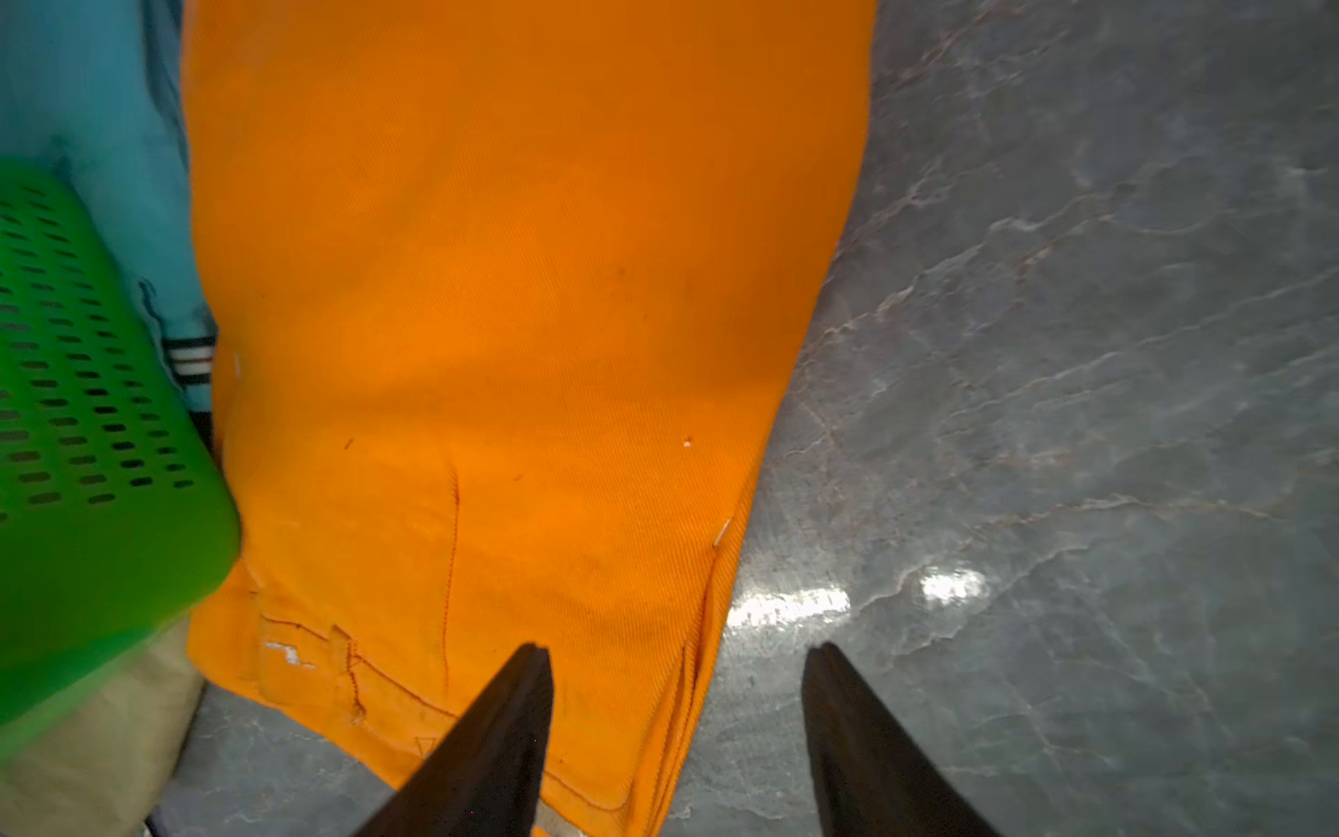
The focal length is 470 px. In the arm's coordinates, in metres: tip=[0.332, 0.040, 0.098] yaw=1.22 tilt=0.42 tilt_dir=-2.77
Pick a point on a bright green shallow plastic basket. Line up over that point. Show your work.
Bright green shallow plastic basket: pixel (118, 515)
Going straight down, the gripper lands at: (725, 545)
Offset right in the image: about -0.208 m
Offset up in the image: about 0.005 m
Image right, in the arm's axes = (cos(yaw), sin(yaw)) = (cos(1.22), sin(1.22)) = (0.344, 0.939)
Image up, in the arm's axes = (-sin(yaw), cos(yaw)) = (-0.939, 0.344)
Move = offset right * image right + offset up * image up = -0.208 * (0.344, 0.939) + 0.005 * (-0.939, 0.344) = (-0.076, -0.194) m
Target = tip + move = (0.332, 0.040) + (-0.076, -0.194) = (0.256, -0.154) m
Distance to move = sqrt((-0.076)^2 + (-0.194)^2) = 0.208 m
Lined up before moving (within 0.02 m)? 0.208 >= 0.02, so no
